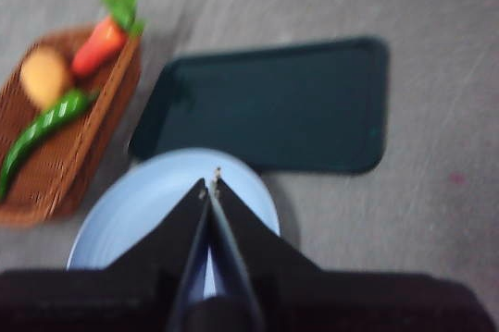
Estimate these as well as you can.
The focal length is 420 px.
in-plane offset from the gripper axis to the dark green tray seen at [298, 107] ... 8.8 cm to the right, 7.8 cm down.
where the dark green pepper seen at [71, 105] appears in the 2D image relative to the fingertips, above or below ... Above.
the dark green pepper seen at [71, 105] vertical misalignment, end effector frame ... 11.4 cm down.
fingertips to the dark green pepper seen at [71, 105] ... 43.8 cm.
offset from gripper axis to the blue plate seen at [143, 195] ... 6.7 cm to the left, 16.1 cm down.
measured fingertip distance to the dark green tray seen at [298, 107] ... 30.8 cm.
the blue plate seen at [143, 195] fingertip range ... 31.0 cm.
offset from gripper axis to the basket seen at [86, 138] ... 13.1 cm to the left, 11.7 cm down.
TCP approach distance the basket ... 29.7 cm.
